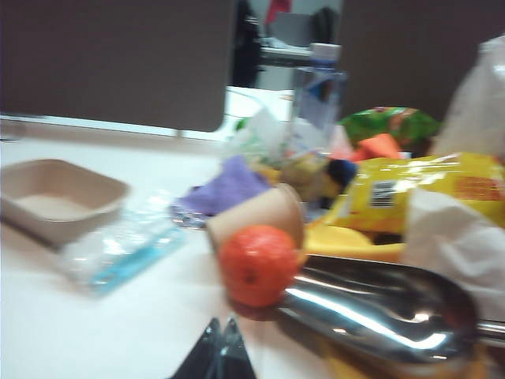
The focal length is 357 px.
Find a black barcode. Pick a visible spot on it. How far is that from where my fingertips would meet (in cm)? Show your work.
Where the fingertips would meet: pixel (224, 334), depth ≈ 9.5 cm
Black barcode: pixel (382, 193), depth ≈ 41.4 cm
Ahead = object depth - fingertip depth = 41.4 - 9.5 = 31.9 cm
Right of the fingertips ≈ 15.2 cm
Down from the fingertips ≈ -3.4 cm
Straight-line distance = √(ahead² + right² + down²) = √(31.9² + 15.2² + (-3.4)²) = 35.5 cm
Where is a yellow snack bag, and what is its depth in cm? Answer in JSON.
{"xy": [418, 190], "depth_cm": 38.6}
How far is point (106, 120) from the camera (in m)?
0.782
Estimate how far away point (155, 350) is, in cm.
30.0
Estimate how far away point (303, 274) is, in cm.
37.2
